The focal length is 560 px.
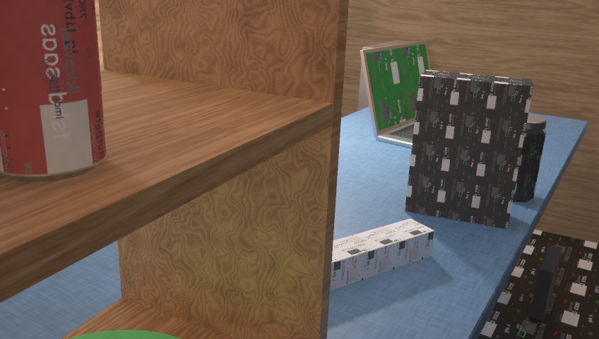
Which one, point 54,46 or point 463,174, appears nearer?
point 54,46

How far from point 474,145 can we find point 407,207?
147mm

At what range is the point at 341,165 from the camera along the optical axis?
43.97 inches

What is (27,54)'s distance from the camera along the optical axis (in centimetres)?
23.1

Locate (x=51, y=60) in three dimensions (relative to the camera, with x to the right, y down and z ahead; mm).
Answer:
(-105, -46, 236)

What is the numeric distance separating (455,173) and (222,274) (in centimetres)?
46.5

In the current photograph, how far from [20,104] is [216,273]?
328 mm

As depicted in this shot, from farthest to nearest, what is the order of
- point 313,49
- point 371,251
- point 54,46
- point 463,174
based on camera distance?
point 463,174, point 371,251, point 313,49, point 54,46

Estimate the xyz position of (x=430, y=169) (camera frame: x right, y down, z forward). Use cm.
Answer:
(20.6, -0.1, 87.4)

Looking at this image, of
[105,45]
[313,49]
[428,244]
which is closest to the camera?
[313,49]

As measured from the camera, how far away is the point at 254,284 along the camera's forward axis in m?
0.519

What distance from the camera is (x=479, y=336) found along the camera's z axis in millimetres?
2136

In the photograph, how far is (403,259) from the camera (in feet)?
2.413

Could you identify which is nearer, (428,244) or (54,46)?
(54,46)

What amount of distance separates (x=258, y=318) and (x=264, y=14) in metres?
0.279

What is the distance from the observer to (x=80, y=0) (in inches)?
9.45

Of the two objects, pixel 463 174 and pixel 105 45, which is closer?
pixel 105 45

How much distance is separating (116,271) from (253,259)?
0.881 ft

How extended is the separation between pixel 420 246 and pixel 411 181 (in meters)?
0.167

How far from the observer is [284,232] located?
1.596 feet

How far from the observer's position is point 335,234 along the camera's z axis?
2.698 feet

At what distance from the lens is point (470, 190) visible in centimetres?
86.3

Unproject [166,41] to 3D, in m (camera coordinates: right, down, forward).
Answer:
(-0.116, -0.112, 0.486)
